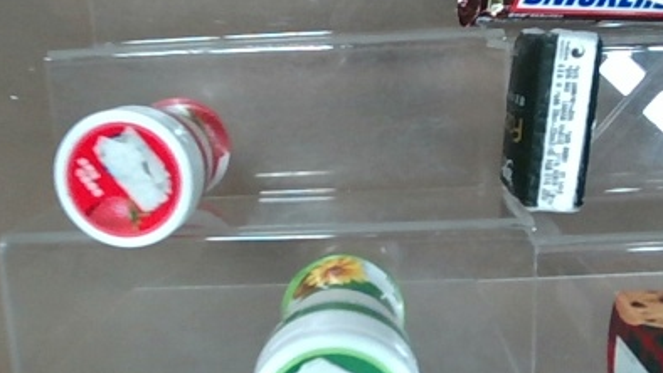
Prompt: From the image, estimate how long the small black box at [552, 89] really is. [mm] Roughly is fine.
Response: 75

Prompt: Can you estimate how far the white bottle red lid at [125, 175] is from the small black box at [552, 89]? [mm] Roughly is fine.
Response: 174

